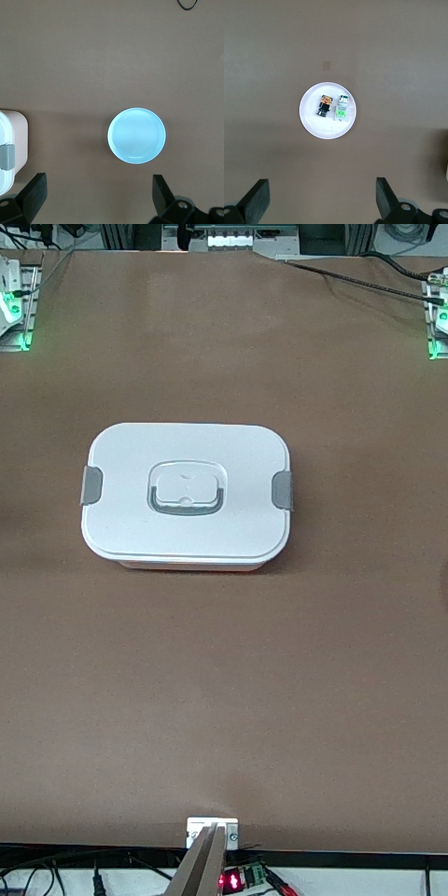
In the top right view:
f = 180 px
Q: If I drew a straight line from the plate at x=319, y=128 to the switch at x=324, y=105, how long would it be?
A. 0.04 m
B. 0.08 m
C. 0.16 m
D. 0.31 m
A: B.
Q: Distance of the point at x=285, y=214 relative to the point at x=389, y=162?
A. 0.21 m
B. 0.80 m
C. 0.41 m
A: C.
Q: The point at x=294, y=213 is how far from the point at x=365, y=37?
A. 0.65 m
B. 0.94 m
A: A.
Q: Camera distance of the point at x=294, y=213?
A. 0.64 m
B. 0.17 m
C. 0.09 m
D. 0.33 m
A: A.
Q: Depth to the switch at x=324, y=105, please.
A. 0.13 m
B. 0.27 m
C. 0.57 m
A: C.
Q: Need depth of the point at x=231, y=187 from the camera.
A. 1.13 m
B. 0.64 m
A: B.
